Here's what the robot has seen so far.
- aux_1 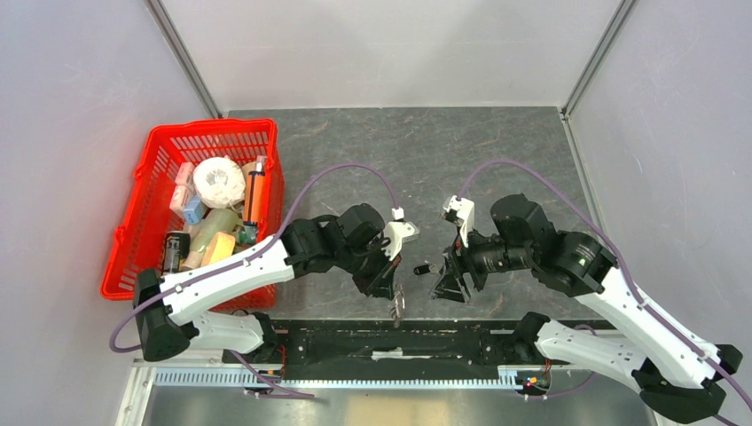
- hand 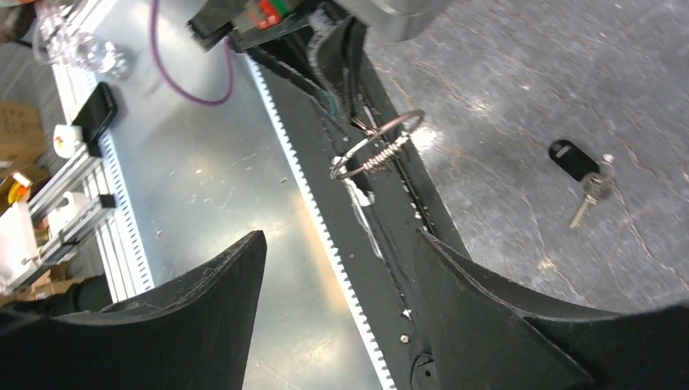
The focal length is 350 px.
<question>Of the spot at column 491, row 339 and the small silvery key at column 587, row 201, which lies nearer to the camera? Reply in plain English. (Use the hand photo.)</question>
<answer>Checking the spot at column 491, row 339 against the small silvery key at column 587, row 201, the one with less depth is the spot at column 491, row 339.</answer>
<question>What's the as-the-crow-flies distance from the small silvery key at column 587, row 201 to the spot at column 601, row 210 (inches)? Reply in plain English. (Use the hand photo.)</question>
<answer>As the crow flies, the small silvery key at column 587, row 201 to the spot at column 601, row 210 is 0.5 inches.</answer>
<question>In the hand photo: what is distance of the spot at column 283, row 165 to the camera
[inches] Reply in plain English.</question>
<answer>The spot at column 283, row 165 has a depth from the camera of 18.6 inches.</answer>
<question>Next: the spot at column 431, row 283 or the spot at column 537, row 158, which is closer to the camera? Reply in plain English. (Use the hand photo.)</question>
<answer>Comparing the spot at column 431, row 283 with the spot at column 537, row 158, the nearer to the camera is the spot at column 431, row 283.</answer>
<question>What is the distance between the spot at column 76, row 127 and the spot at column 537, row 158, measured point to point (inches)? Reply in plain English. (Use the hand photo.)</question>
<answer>The Euclidean distance from the spot at column 76, row 127 to the spot at column 537, row 158 measures 30.9 inches.</answer>
